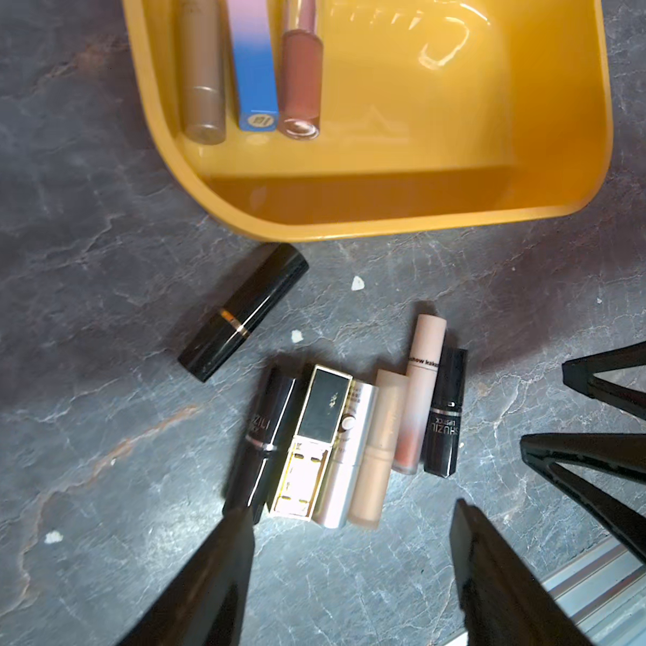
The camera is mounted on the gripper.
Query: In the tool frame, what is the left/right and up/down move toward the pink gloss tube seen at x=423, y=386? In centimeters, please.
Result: right: 4.4cm and down: 4.7cm
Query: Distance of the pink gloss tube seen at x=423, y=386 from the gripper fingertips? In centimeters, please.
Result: 13.7cm
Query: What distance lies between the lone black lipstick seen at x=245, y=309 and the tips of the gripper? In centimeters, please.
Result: 11.8cm
